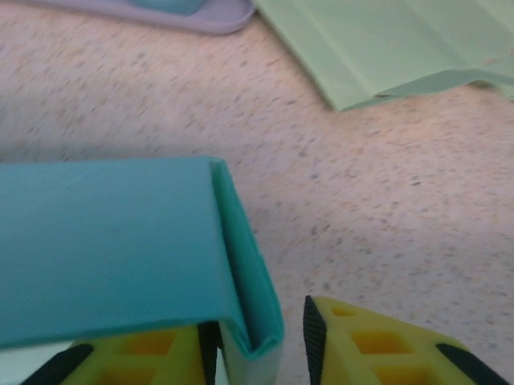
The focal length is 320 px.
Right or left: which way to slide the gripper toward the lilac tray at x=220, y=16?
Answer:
left
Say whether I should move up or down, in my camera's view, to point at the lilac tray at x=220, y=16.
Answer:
up
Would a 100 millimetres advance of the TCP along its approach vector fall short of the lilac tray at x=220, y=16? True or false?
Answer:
true
